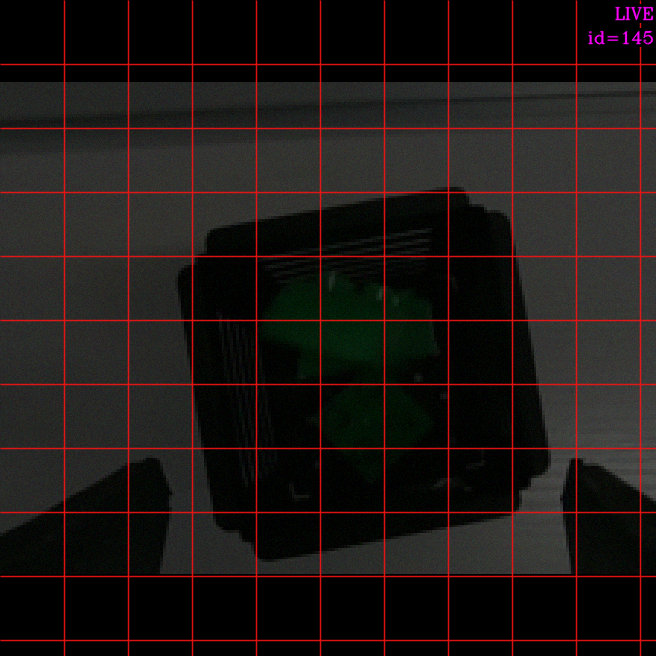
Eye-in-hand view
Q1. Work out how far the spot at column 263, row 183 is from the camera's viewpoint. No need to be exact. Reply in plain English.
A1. 33 cm from the camera.

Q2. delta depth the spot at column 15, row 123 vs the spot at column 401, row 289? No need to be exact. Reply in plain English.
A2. That's about 7 cm.

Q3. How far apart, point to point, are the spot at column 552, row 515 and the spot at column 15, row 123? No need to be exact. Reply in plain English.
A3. About 27 cm.

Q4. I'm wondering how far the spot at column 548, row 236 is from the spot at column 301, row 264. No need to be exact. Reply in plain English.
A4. I get 12 cm.

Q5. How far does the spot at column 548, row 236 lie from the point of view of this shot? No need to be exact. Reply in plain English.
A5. About 32 cm.

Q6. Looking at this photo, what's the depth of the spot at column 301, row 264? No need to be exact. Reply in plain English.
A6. That's 25 cm.

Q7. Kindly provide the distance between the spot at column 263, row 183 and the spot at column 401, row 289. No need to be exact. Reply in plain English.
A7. Around 8 cm, point to point.

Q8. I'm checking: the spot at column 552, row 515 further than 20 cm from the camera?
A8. Yes

